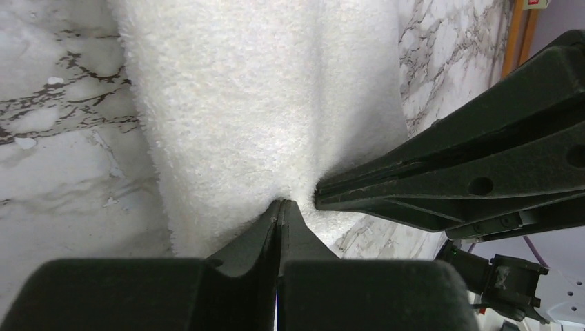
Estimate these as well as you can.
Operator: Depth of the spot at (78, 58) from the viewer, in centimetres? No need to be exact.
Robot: It's roughly 8 cm from the lens.
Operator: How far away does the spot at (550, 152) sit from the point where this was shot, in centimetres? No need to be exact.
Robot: About 11 cm from the camera.
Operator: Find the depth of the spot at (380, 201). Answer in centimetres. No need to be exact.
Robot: The depth is 16 cm.
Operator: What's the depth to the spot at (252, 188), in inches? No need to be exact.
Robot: Roughly 5 in.
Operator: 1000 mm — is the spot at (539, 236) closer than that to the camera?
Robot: Yep
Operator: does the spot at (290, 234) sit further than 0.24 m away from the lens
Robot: Nope
